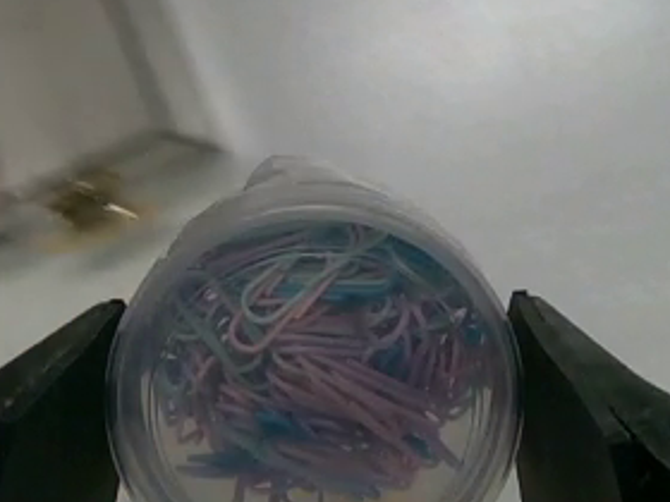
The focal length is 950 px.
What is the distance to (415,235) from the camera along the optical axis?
14.1 centimetres

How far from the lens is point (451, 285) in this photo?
0.14 meters

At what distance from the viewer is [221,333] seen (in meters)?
0.14

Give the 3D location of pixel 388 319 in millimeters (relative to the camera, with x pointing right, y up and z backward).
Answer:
(8, -10, -139)

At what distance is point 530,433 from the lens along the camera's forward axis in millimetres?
132

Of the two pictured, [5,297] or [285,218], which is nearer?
[285,218]

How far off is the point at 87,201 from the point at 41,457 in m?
0.24

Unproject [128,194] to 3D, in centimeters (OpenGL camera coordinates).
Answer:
(-7.2, 2.0, -33.0)

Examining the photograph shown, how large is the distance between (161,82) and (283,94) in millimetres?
43

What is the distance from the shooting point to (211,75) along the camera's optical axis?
0.33 m

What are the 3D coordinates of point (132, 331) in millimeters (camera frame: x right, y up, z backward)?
(-29, -11, -138)

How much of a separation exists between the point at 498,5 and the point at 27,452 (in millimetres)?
252

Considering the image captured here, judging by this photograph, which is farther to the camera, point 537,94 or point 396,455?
point 537,94

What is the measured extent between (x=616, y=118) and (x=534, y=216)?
0.138ft

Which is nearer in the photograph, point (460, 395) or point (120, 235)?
point (460, 395)

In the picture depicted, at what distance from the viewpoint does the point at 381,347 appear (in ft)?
0.45

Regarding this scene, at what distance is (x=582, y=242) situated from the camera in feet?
1.02

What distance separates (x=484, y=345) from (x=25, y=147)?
0.791 ft

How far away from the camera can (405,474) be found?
5.37 inches

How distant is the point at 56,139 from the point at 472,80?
5.76 inches

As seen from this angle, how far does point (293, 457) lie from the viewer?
137mm
